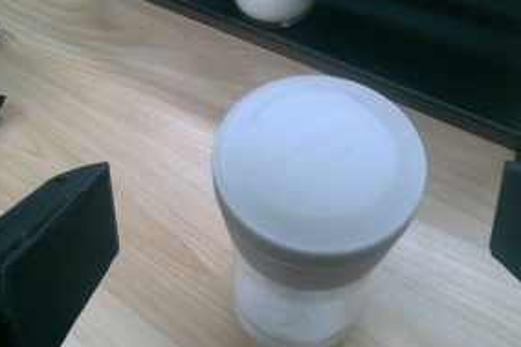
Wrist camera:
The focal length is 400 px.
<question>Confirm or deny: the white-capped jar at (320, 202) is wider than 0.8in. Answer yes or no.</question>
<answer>yes</answer>
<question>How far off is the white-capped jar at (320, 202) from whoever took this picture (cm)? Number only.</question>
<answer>9.5</answer>
